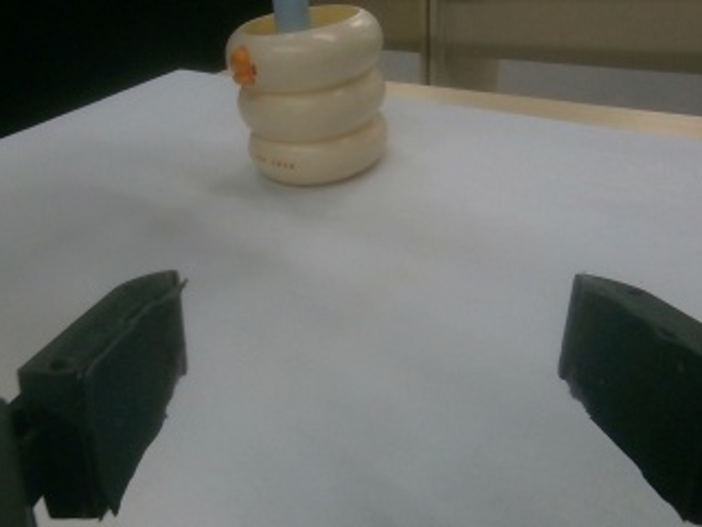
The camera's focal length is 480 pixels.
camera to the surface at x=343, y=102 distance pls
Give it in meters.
0.30 m

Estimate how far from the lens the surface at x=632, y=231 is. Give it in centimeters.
26 cm

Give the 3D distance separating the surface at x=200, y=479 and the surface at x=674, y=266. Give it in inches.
9 in

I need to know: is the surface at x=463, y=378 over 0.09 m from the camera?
yes

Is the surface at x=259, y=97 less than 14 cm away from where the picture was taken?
no

